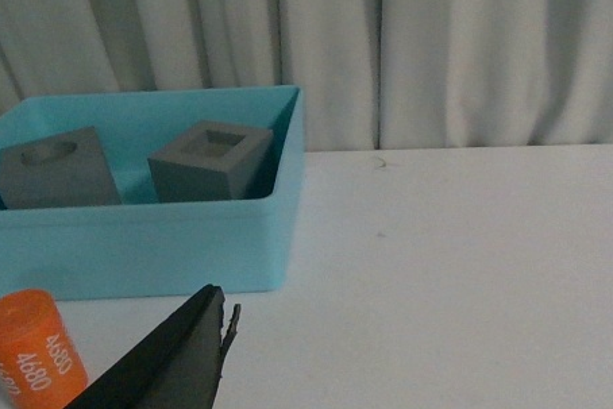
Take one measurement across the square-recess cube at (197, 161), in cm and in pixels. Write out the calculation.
Actual span ≈ 10.8 cm
Endpoints: (149, 161), (263, 161)
Span in the image = 263 - 149 = 114 px
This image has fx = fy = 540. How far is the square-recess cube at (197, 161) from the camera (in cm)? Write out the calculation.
Distance from the camera = focal length * actual span / span in the image = 540 * 10.8 / 114 = 51.2 cm
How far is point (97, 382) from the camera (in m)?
0.07
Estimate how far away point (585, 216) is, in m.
0.56
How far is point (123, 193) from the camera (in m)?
0.62
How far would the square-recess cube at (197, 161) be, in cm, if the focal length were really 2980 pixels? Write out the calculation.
Distance from the camera = focal length * actual span / span in the image = 2980 * 10.8 / 114 = 282.3 cm
